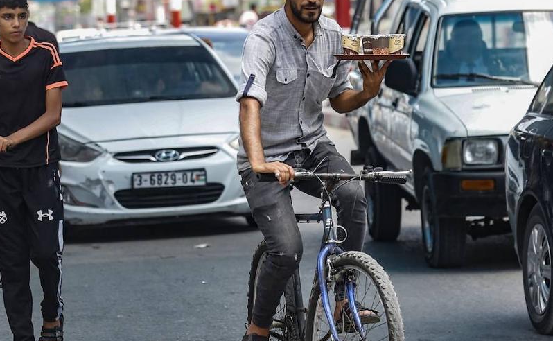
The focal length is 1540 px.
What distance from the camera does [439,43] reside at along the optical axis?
11150 millimetres

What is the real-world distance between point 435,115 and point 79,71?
13.5 ft

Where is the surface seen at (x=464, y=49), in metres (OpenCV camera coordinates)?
(1.36, -0.87, 11.14)

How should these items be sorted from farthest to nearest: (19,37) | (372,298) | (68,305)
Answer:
(68,305) > (19,37) > (372,298)

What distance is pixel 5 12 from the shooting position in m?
7.11

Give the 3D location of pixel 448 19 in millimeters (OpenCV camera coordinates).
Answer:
(1250, -1104, 11243)

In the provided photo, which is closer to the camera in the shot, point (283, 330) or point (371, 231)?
point (283, 330)

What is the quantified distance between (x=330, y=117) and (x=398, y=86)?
1792cm

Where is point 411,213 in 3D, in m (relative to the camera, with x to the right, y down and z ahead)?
(1.26, 0.41, 14.46)

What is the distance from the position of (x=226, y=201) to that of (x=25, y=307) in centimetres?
516

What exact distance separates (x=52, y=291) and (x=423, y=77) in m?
4.35

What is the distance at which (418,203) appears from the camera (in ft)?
36.1

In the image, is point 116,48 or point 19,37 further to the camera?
point 116,48

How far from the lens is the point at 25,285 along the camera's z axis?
7.37 meters

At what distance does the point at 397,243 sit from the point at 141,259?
2.07m

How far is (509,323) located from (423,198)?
2.32 meters

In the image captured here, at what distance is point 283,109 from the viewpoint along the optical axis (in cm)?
583

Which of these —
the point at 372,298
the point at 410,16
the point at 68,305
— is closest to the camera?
the point at 372,298

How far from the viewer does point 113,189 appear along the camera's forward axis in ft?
40.2

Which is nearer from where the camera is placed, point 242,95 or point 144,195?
point 242,95

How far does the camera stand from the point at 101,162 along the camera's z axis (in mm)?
12259

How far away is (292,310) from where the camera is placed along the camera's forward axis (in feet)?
19.5

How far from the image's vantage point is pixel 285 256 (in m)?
5.70
